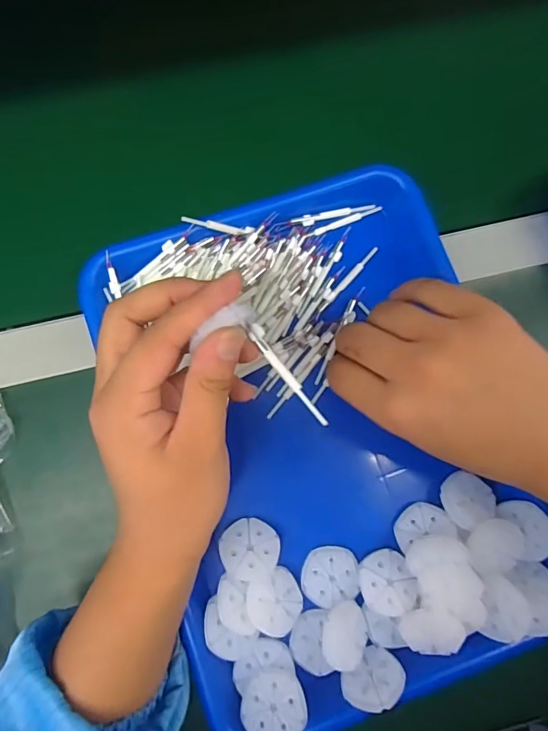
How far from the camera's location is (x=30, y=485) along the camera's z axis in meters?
0.319

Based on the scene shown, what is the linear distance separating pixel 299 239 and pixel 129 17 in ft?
1.870

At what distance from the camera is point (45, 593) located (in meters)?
0.308

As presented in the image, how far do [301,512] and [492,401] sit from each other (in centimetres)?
15.2

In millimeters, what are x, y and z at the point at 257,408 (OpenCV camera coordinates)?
(-12, 30, 326)

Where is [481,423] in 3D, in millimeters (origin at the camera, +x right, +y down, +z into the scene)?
(104, 29, 236)

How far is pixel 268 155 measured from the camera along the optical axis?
0.813m

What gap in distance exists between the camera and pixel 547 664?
321 millimetres

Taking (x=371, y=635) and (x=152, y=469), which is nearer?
(x=152, y=469)

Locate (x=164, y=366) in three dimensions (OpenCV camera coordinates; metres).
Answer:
(-0.052, 0.001, 0.217)

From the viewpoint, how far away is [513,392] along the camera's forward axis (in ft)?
0.758

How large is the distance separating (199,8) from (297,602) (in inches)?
30.50

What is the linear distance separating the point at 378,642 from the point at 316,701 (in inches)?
2.06

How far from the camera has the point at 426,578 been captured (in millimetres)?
296

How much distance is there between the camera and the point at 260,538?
1.003 ft

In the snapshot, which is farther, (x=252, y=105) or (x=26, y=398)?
(x=252, y=105)

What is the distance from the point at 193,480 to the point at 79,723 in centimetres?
12.8

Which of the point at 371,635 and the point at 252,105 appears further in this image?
the point at 252,105

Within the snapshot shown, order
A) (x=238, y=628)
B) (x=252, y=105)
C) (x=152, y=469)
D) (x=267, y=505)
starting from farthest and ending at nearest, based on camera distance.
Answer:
(x=252, y=105) → (x=267, y=505) → (x=238, y=628) → (x=152, y=469)

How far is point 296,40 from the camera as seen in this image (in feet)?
2.357

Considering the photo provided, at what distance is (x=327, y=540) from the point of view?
0.319 m

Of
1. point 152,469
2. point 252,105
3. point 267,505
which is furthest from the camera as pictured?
point 252,105

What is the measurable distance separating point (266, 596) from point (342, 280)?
219 millimetres
